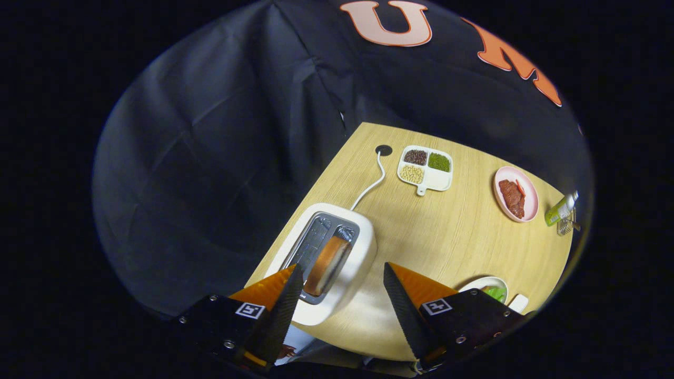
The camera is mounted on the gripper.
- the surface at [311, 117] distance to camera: 0.752 m
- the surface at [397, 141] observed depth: 0.543 m
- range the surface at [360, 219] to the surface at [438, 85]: 0.585 m
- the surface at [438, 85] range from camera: 0.400 m
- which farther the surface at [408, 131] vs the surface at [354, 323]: the surface at [408, 131]
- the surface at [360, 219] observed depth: 0.242 m
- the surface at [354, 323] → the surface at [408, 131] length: 0.696 m
